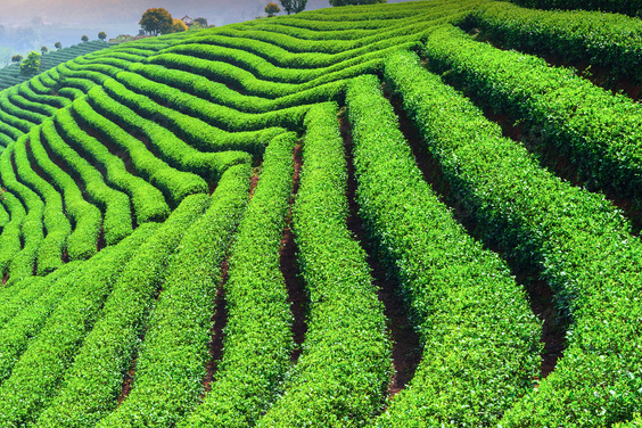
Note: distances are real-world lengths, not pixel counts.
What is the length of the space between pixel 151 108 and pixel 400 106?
91.8 ft

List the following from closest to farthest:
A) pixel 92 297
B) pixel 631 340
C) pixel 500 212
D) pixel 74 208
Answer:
pixel 631 340
pixel 500 212
pixel 92 297
pixel 74 208

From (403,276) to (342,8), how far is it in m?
63.3

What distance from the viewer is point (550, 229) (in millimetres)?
16494

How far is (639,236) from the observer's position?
16.2m

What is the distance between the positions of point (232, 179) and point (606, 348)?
20.4 m

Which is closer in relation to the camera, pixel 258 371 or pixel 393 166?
pixel 258 371

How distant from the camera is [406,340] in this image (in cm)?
1671

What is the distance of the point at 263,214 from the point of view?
23.1 m

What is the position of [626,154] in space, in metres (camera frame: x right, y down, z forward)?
(9.06, -1.95, 17.42)

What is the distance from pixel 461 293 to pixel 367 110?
16.3 m

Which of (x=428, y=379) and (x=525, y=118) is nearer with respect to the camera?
(x=428, y=379)

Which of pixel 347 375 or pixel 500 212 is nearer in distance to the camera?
pixel 347 375

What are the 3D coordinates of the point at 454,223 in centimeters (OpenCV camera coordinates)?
(444, 22, 1905)

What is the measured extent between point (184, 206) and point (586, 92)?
1965 cm

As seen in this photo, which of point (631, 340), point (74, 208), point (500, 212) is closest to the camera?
point (631, 340)

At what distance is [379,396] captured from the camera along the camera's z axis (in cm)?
1392

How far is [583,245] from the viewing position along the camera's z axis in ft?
51.1

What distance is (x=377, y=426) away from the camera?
40.8 ft

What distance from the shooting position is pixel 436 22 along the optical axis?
142 ft

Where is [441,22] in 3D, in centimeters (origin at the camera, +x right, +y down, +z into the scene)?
(940, -1549, 4208)

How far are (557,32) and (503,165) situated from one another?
11.9 m

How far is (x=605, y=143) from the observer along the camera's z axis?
59.9 feet
